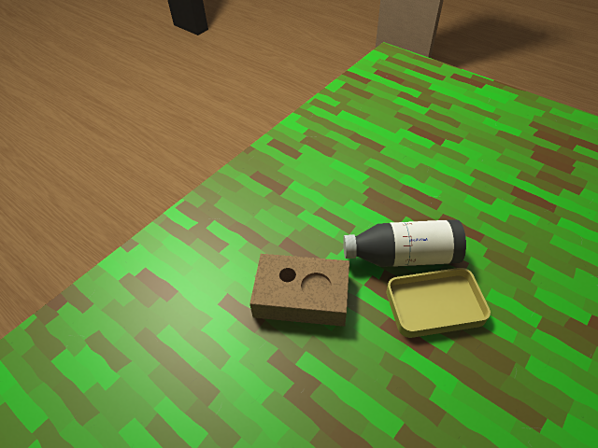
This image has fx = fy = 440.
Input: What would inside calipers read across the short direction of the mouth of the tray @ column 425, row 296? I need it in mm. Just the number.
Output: 68
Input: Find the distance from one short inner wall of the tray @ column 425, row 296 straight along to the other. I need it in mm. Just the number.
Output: 102
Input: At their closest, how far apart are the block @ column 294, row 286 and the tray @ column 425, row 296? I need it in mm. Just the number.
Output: 49
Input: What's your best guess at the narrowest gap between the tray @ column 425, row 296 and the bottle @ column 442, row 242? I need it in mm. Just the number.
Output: 7
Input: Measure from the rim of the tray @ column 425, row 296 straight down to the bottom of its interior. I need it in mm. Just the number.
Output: 14
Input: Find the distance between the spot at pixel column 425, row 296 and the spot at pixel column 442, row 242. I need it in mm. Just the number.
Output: 70
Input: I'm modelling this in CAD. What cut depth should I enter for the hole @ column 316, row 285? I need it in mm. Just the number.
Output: 6
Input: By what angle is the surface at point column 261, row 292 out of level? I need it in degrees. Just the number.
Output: 0
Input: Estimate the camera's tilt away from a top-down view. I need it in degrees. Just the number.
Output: 40
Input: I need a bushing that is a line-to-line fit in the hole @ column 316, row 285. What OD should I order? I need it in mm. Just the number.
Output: 36
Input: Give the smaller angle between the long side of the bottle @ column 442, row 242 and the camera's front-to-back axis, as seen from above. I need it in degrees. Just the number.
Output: 90
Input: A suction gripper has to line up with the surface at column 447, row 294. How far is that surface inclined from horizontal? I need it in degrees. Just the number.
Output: 0
